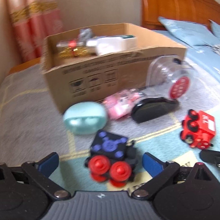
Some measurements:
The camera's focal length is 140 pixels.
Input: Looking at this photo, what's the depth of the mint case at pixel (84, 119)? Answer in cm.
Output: 17.2 centimeters
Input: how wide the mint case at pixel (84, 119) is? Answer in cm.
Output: 6.0 centimeters
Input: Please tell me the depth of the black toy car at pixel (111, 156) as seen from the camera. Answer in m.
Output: 0.130 meters
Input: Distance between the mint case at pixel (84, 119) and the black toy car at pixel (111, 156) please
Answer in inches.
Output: 2.5 inches
